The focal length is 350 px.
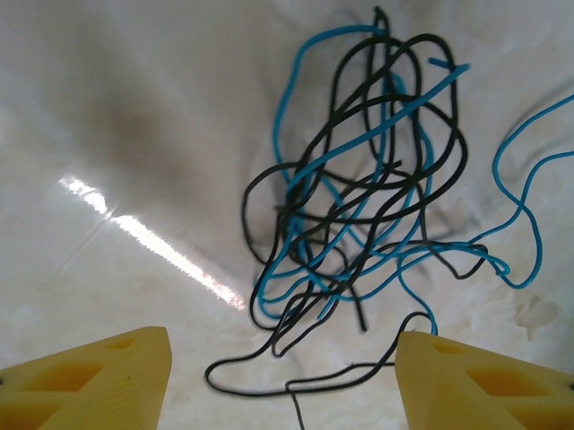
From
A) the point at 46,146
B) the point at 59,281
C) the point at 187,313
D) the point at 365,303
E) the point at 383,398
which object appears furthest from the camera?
the point at 383,398

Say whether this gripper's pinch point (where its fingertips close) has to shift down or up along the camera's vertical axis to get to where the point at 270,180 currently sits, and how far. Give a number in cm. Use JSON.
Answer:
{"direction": "up", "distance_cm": 4.8}

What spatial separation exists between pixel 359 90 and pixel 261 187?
47 mm

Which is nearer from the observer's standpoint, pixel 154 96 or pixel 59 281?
pixel 154 96

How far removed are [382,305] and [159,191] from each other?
0.122 meters

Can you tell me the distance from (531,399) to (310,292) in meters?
0.101

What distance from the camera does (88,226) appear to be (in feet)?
0.389

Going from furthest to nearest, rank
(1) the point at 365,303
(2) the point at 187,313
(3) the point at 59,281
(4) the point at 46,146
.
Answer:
(1) the point at 365,303 > (2) the point at 187,313 > (3) the point at 59,281 > (4) the point at 46,146

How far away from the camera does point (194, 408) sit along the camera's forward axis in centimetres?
17.8

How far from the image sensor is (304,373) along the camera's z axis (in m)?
0.188

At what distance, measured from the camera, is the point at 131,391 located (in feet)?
0.238

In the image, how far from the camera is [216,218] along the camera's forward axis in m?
0.130

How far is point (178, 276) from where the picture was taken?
0.451ft

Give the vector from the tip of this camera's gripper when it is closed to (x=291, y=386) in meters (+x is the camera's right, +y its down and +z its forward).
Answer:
(0.005, 0.057, 0.096)

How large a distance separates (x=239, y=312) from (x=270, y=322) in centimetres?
1.7

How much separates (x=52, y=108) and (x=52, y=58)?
14 millimetres

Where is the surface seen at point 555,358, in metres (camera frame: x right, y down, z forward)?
(0.202, 0.104, 0.257)

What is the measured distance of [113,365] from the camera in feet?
0.231

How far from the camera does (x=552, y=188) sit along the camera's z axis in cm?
16.8

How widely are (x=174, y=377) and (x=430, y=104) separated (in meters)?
0.159

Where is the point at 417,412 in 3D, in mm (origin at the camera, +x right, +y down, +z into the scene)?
(32, 45, 81)

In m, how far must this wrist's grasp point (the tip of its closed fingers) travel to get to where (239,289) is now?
0.058

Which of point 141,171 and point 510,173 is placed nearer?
point 141,171

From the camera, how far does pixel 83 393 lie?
61 mm

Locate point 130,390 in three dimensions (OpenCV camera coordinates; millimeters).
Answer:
(-31, 36, 72)

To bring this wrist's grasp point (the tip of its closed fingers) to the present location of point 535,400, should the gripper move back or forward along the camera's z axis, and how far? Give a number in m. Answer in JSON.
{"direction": "back", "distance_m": 0.034}

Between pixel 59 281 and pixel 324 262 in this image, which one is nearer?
pixel 59 281
